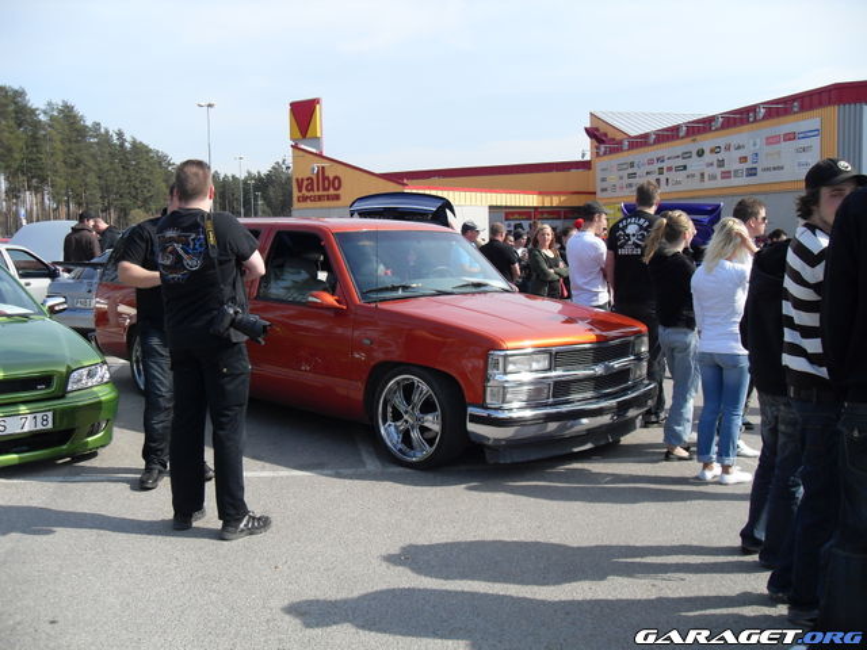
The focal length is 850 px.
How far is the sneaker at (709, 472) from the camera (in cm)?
528.3
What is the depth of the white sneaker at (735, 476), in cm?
519.9
